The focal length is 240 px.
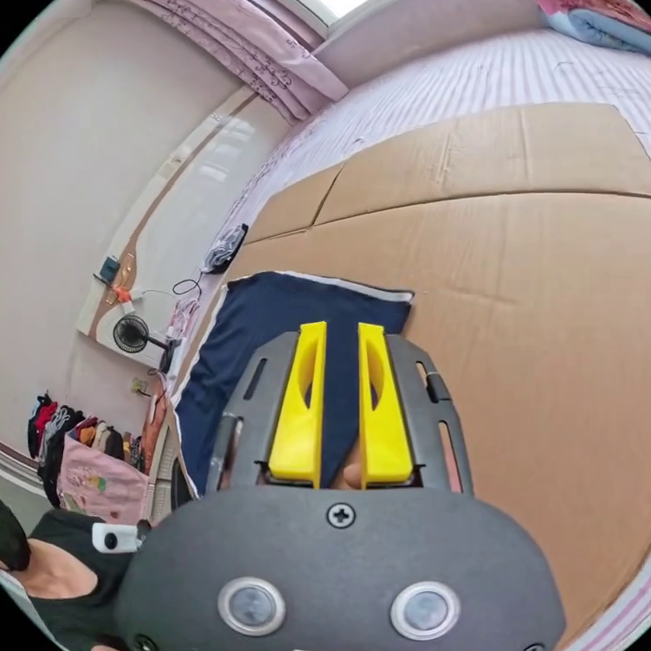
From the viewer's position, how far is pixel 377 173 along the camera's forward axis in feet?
1.810

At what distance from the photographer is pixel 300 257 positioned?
2.083 ft

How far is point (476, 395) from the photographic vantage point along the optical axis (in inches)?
8.85

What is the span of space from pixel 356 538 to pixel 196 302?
1574 mm

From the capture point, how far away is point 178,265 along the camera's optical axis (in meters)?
1.598

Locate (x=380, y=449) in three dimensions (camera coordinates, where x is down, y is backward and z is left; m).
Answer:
(0.036, -0.063, -0.015)

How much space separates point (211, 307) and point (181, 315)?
62.2 cm

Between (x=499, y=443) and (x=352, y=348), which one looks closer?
(x=499, y=443)

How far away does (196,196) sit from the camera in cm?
160.7

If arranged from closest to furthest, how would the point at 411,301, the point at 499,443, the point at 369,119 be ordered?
the point at 499,443 < the point at 411,301 < the point at 369,119

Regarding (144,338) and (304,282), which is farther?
(144,338)

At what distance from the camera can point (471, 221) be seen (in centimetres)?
31.1

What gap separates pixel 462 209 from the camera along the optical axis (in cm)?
32.9

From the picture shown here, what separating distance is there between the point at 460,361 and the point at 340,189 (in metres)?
0.609

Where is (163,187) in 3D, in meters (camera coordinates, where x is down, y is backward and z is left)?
(-1.050, -1.452, 1.255)

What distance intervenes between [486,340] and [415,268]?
0.160 m

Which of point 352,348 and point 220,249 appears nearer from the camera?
point 352,348

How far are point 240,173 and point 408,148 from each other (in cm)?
178.0

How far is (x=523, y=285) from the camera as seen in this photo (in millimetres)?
227

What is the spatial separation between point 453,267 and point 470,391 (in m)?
0.172

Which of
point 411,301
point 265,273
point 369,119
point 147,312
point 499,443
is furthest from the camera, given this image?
point 147,312

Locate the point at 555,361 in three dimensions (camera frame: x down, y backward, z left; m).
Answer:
(0.036, -0.175, -0.232)

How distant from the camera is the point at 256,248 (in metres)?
0.952
